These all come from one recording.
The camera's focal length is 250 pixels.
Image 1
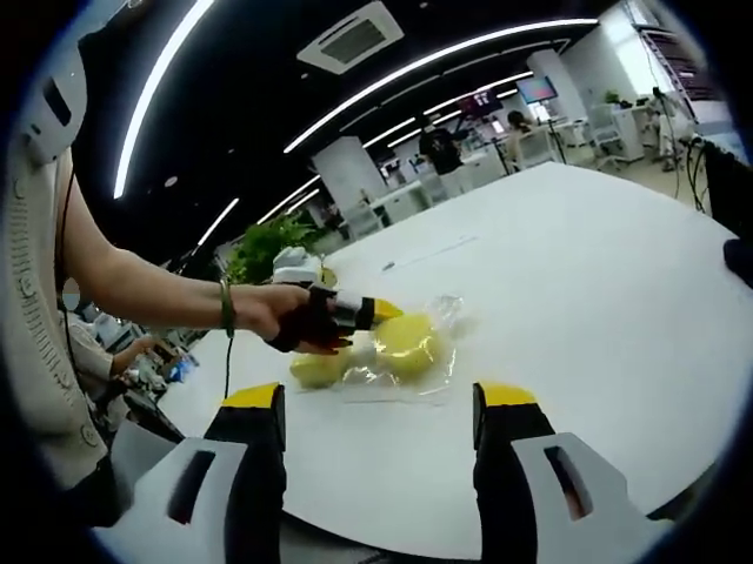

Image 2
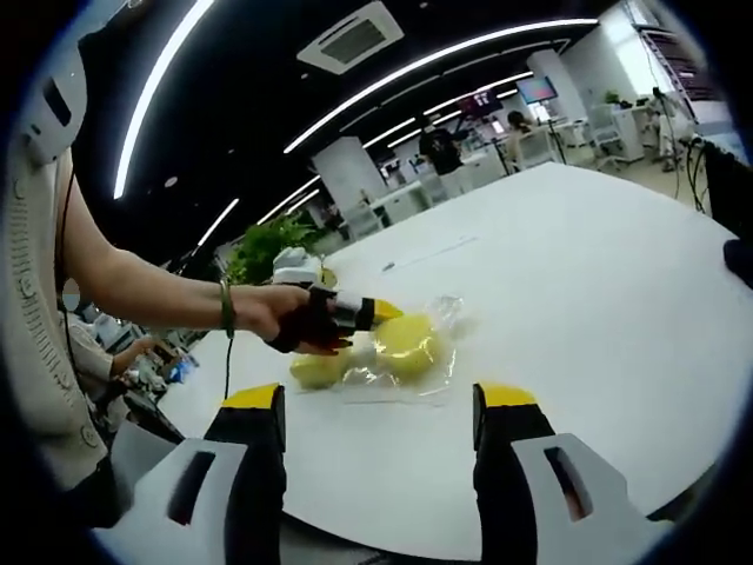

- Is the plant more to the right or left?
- Left.
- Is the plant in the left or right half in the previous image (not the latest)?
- Left.
